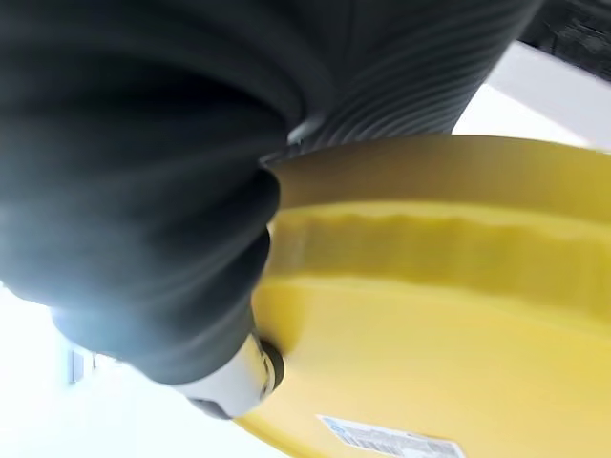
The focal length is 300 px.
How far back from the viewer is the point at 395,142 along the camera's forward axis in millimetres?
82

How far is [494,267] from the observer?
62 millimetres

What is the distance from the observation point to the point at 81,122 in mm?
44

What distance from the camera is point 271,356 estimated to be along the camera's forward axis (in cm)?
12.6

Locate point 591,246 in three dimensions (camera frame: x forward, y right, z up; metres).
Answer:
(0.056, 0.056, 0.000)

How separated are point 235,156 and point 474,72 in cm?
7.3

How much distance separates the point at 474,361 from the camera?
3.93 inches

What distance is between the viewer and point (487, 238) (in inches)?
2.49

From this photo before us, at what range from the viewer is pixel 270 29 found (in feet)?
0.158

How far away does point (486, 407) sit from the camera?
116 millimetres

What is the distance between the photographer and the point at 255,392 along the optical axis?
0.106 meters

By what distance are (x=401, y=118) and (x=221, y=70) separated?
6.8cm

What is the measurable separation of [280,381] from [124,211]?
4.31 inches

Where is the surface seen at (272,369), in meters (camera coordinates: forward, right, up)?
(0.122, -0.008, -0.051)

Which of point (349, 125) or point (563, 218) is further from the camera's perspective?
point (349, 125)

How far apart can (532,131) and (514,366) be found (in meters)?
0.167

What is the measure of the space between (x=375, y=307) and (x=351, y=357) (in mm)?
32

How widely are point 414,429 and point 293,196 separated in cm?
12.9

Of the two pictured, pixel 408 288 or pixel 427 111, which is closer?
pixel 408 288

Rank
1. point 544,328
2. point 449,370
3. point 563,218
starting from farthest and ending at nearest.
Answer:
point 449,370, point 544,328, point 563,218

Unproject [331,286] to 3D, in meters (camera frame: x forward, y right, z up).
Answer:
(0.074, 0.010, -0.011)

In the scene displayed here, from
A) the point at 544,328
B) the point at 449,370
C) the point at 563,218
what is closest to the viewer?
the point at 563,218

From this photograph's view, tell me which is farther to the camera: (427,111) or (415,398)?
(415,398)
